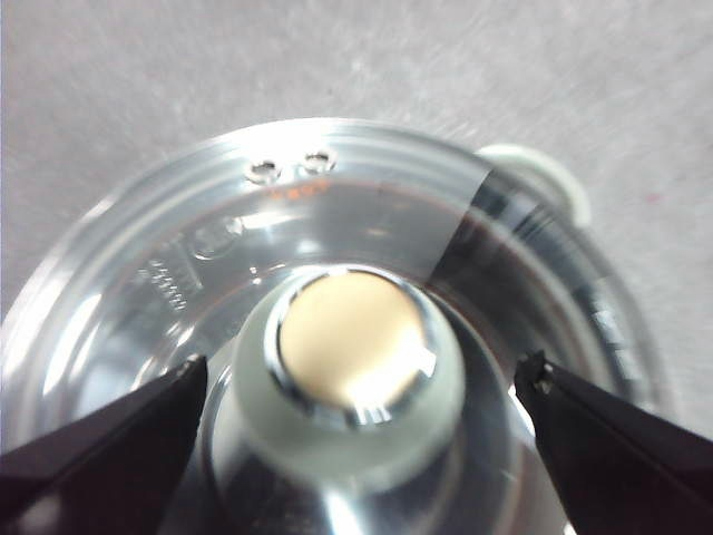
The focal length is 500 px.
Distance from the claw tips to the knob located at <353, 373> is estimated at 4 millimeters.
